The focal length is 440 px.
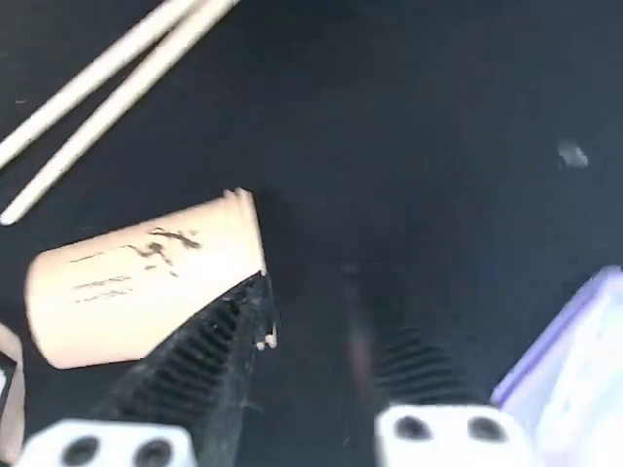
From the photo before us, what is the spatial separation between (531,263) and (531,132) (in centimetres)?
9.5

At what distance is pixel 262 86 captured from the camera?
0.721 ft

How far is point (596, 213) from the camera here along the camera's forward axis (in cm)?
33.1

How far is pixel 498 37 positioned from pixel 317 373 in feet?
0.76

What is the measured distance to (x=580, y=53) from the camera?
0.938 ft

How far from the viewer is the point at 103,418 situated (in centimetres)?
8.0

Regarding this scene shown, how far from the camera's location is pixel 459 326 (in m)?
0.32

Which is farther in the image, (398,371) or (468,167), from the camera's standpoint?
(468,167)

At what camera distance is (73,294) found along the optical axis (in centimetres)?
17.9

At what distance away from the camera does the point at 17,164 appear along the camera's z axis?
0.20 metres

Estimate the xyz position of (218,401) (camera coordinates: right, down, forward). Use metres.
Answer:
(-0.017, 0.035, 0.089)

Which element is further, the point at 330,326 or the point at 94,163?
the point at 330,326

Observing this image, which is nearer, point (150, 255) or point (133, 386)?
point (133, 386)

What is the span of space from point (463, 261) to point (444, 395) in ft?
0.75

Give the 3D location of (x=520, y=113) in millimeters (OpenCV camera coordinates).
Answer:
(136, -72, 282)

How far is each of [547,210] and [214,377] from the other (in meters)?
0.29

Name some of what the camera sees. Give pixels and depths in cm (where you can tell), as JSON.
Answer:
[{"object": "lone cup", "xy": [137, 282], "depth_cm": 17.5}, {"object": "purple tray", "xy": [583, 361]}]

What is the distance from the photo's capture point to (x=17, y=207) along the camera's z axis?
200mm
